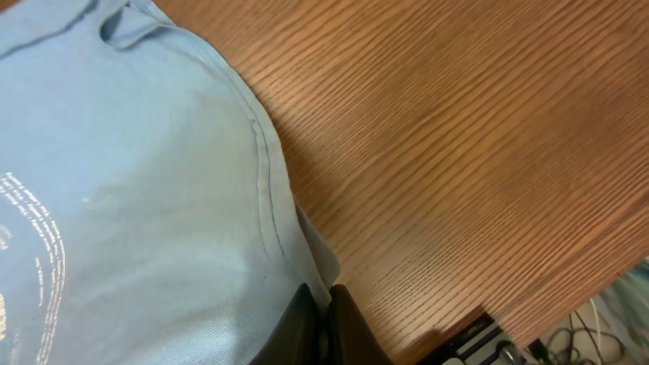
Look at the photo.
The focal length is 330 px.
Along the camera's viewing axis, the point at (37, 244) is 34.1 centimeters out.
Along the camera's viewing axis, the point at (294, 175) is 33.6 centimeters out.
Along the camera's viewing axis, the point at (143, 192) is 33.4 centimeters out.
